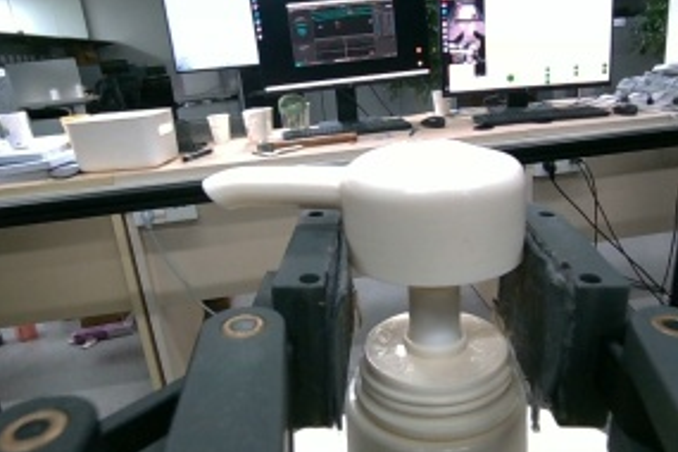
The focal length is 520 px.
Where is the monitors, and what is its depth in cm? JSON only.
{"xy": [522, 34], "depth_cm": 171.0}
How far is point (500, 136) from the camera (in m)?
1.451
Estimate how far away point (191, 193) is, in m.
0.965
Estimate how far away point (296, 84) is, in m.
1.755
